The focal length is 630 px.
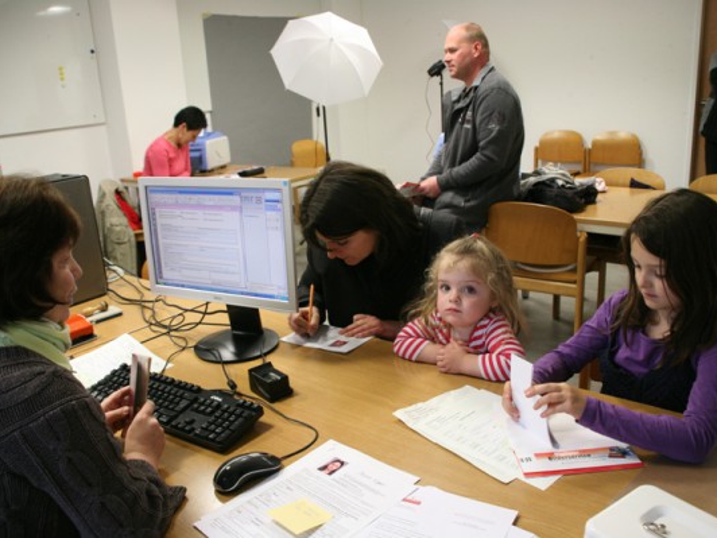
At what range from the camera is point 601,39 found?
529cm

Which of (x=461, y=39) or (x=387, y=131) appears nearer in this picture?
(x=461, y=39)

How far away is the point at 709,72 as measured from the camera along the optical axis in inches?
183

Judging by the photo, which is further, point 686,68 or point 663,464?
point 686,68

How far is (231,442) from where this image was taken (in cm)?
126

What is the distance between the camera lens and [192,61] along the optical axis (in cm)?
561

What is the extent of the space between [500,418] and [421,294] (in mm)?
635

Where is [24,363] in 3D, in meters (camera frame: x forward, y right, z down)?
(0.95, -0.50, 0.14)

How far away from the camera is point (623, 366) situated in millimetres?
1453

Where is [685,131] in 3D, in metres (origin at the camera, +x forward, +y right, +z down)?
(5.09, 2.70, -1.14)

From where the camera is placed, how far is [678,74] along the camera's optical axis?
16.5 ft

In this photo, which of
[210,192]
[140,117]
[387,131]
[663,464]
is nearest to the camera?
[663,464]

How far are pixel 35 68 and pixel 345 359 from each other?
13.0 feet

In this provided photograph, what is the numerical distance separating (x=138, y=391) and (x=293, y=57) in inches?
133

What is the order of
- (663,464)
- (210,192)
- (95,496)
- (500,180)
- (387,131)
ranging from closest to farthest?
(95,496), (663,464), (210,192), (500,180), (387,131)

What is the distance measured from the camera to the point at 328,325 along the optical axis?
1869mm

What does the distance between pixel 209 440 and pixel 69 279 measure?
435mm

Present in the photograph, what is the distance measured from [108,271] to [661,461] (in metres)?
2.13

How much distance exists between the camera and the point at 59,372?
0.95m

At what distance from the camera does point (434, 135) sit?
6566mm

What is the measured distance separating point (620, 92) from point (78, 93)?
438 centimetres

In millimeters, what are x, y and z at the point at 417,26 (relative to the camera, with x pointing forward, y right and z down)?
(6384, 601, -2483)

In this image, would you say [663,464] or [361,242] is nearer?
[663,464]
